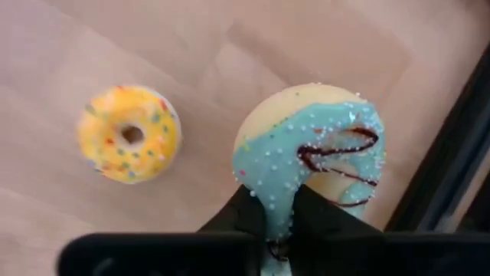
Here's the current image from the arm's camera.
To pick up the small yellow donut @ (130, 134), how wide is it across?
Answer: 0.047 meters
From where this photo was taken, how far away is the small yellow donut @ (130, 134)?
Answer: 0.129 meters
